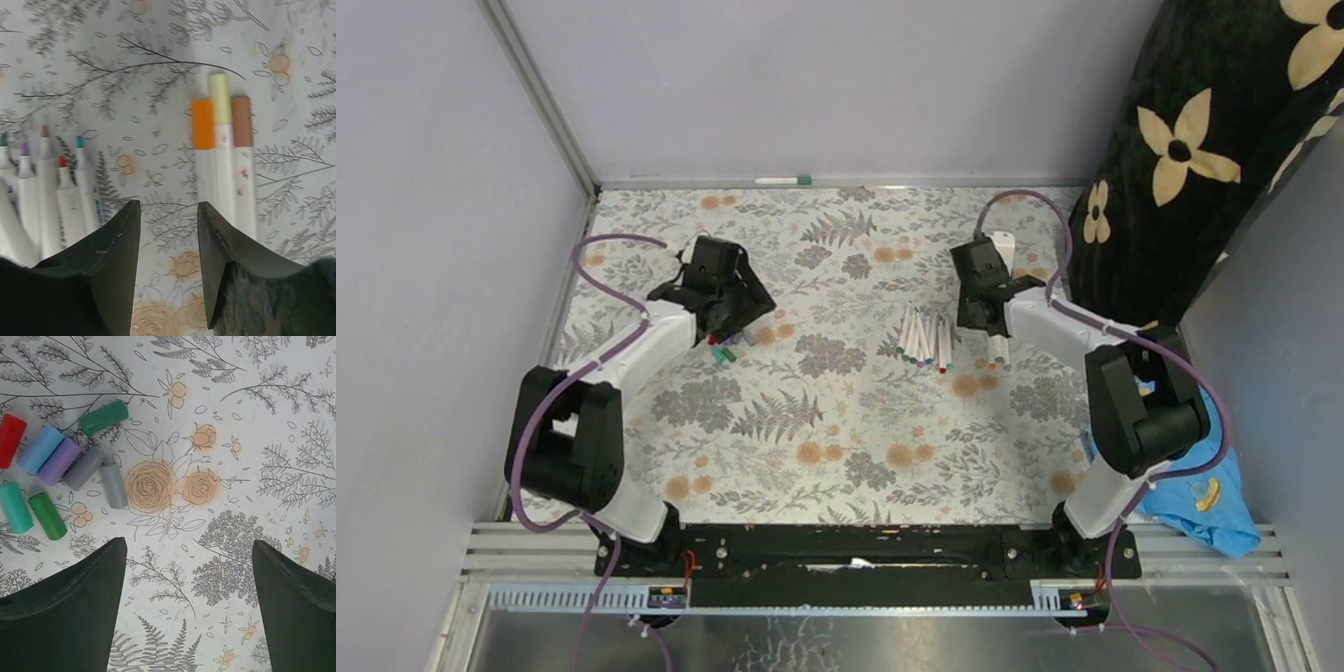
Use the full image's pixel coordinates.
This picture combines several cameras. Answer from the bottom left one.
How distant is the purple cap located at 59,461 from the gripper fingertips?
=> Around 3.9 inches.
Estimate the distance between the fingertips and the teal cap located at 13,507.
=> Around 4.5 inches.
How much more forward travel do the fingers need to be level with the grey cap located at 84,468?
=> Around 2.4 inches.
